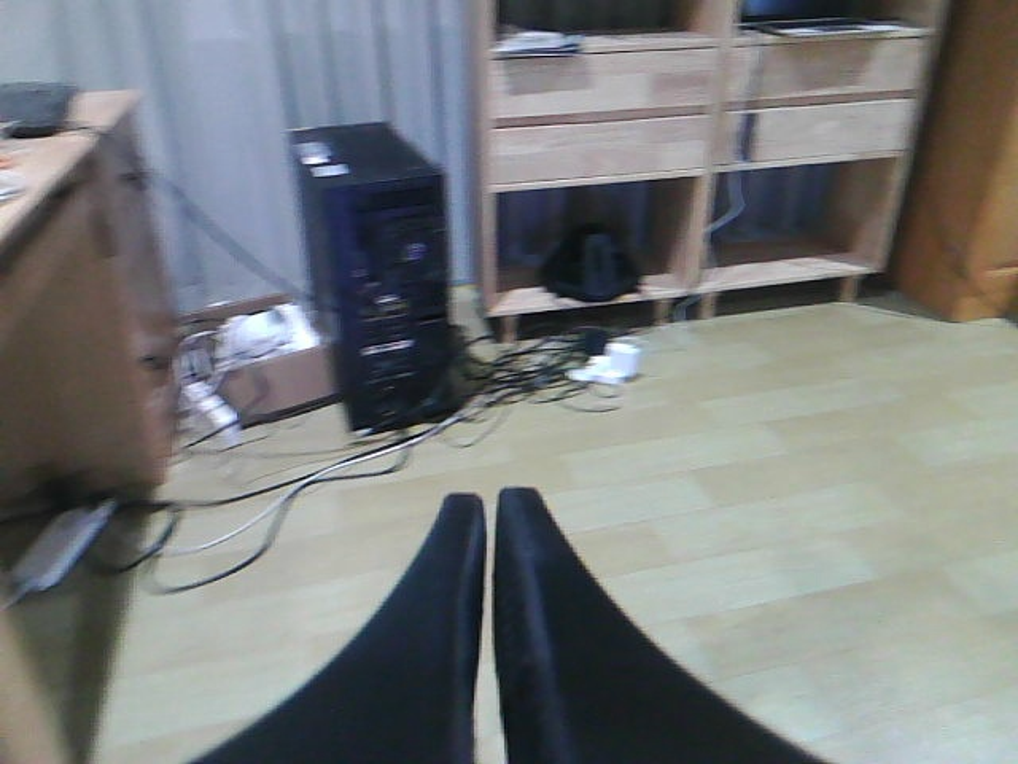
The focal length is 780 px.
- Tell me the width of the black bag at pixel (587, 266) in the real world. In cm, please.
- Just about 20.4 cm.
